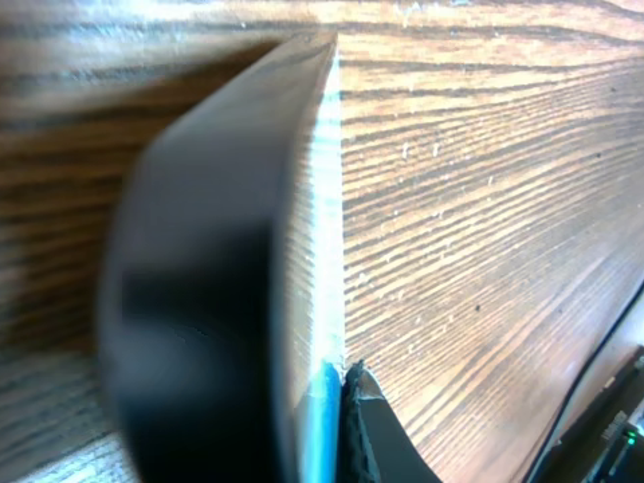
Okay, point 527,399 versus point 616,400: which one's closer to the camera? Reply in plain English.
Between point 527,399 and point 616,400, the lens is nearest to point 527,399.

What distance separates point 167,163 from the camera? Reply in plain English.
The distance between the lens and point 167,163 is 6.4 centimeters.

What depth would a depth sensor at the camera report for point 185,75? Reply in plain English.
Relative to the camera, point 185,75 sits at a depth of 6.7 centimeters.

depth of point 208,244
Reply in plain English.
The distance from the camera to point 208,244 is 6.8 centimeters.

Find the distance between point 432,238 and the camera. Reply in plain English.
Relative to the camera, point 432,238 sits at a depth of 13.3 centimeters.

I want to know how far point 148,90 is from the camera. Reply in plain English.
The estimated depth of point 148,90 from the camera is 6.4 centimeters.

Estimate the real-world distance between point 527,399 and point 616,400. Reply in plain English.
From point 527,399 to point 616,400 it is 22.1 centimeters.

distance point 148,90 and point 208,244
Reply in plain English.
The 3D distance between point 148,90 and point 208,244 comes to 2.5 centimeters.

